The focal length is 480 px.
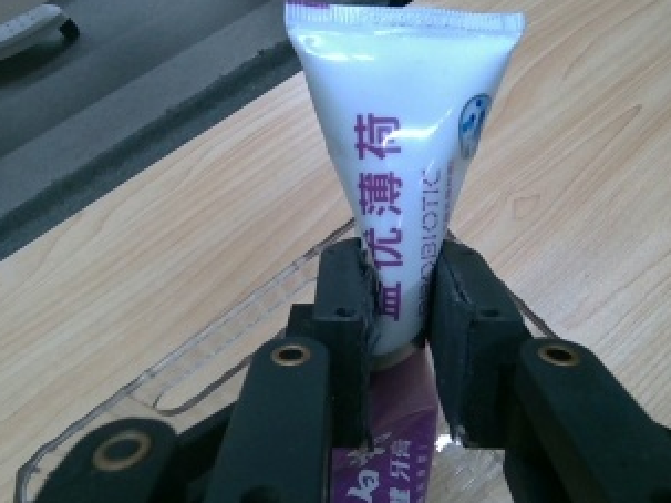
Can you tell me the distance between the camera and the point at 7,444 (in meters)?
0.229

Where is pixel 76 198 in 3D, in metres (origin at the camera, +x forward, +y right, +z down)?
(1.191, -0.635, -0.131)

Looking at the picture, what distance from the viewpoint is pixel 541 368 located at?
0.067 meters

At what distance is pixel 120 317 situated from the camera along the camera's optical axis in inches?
10.09

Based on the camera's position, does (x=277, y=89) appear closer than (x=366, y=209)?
No

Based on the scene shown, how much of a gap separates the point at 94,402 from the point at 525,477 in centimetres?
22.2

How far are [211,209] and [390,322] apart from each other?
0.214 meters

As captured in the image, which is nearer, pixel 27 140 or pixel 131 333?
pixel 131 333

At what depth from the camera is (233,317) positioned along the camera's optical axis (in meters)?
0.242

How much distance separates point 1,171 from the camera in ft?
4.205

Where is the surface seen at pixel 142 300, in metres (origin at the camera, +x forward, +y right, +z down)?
(0.260, -0.103, 0.026)

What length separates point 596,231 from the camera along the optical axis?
0.238 metres

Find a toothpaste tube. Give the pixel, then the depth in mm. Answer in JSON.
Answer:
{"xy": [408, 154], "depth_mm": 77}

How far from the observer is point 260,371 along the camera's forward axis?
0.067 metres

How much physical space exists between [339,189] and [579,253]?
131 mm

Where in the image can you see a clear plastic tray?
(211, 353)

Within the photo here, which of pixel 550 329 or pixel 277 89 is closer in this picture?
pixel 550 329

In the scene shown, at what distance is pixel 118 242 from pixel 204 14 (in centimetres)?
148.0

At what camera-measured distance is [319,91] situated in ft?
0.247
